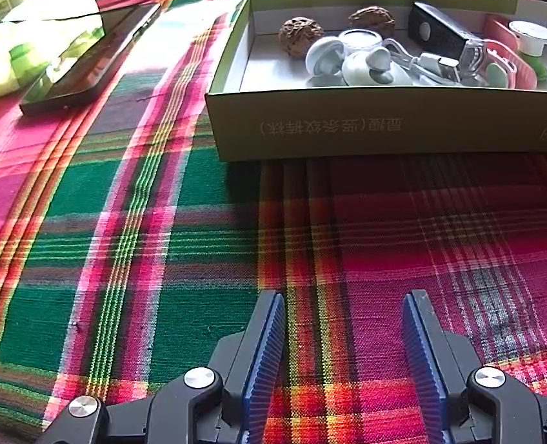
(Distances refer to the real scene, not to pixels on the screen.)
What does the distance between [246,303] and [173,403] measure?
2.50 inches

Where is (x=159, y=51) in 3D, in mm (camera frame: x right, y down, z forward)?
(-93, -130, 281)

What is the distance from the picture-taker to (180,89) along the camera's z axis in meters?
0.233

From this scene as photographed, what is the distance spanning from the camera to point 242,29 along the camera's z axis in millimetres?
224

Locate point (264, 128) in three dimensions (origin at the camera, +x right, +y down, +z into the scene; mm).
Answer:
(-4, -39, 163)

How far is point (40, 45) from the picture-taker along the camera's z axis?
28.1 centimetres

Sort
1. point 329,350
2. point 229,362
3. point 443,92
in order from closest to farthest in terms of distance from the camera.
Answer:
point 229,362
point 329,350
point 443,92

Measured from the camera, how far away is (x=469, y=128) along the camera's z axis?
154 millimetres

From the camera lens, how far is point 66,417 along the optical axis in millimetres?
68

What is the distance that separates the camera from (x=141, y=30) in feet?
0.988

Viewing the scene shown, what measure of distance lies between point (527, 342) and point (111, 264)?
0.521 ft

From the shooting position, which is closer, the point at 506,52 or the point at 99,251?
the point at 99,251

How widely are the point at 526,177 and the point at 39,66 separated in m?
0.364

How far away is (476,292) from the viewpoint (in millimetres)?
124

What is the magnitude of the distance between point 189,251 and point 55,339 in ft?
0.217

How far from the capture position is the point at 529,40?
18.4cm

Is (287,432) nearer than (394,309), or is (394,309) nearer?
(287,432)

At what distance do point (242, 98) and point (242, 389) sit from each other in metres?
0.112

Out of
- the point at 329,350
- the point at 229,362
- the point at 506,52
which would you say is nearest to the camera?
the point at 229,362

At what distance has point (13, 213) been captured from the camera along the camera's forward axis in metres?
0.184

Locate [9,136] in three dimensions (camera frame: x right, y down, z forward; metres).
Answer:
(-0.195, -0.057, 0.238)

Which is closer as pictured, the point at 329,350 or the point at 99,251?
the point at 329,350

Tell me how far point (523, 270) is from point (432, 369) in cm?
7.5
